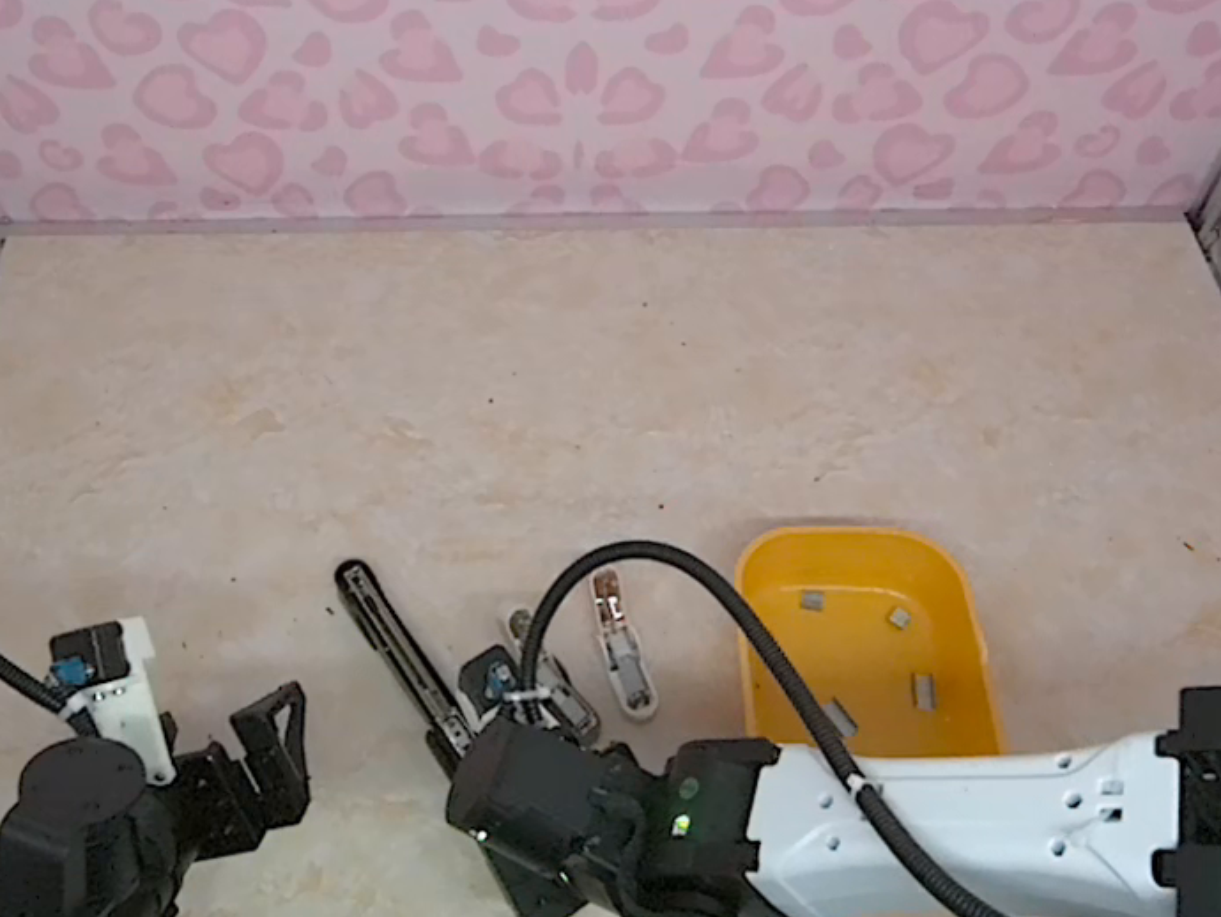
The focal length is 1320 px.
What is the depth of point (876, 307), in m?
1.18
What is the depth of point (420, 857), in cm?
86.9
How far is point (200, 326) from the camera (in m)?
1.17
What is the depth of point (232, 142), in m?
1.20
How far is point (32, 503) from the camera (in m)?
1.05
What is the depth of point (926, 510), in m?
1.03
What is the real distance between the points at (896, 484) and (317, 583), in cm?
46.4
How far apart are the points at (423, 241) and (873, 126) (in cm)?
42.2
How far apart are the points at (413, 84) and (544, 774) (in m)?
0.68
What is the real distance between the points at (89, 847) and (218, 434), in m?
0.52
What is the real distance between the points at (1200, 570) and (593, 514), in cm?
46.1
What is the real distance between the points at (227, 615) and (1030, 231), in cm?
80.0
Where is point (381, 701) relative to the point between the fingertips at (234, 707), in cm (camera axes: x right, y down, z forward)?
7.8, 3.1, 12.3
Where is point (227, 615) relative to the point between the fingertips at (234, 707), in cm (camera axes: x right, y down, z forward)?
-4.1, -2.1, 17.1
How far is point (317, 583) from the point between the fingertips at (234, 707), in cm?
19.1
